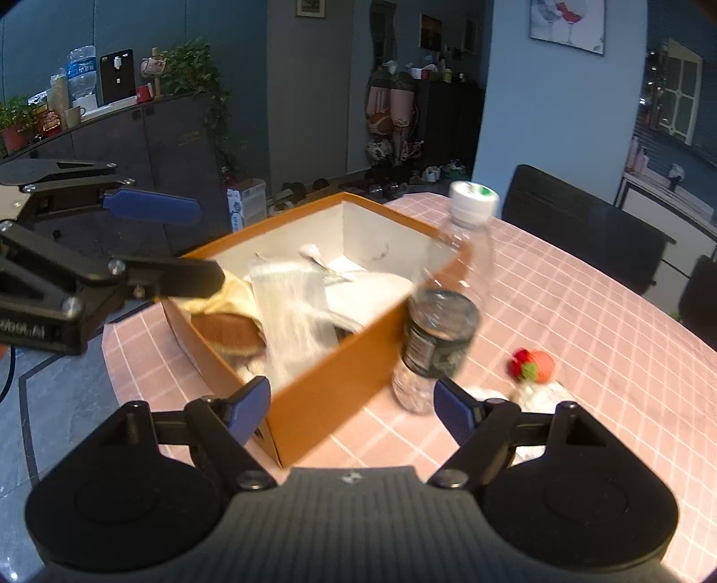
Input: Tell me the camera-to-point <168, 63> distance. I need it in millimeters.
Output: The distance from the camera to point <168, 63> is 1175 millimetres.
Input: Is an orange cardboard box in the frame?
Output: Yes.
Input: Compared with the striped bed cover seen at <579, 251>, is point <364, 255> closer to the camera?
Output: This photo doesn't show any striped bed cover.
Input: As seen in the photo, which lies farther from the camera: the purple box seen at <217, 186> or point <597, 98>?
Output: I can't find the purple box in this picture.
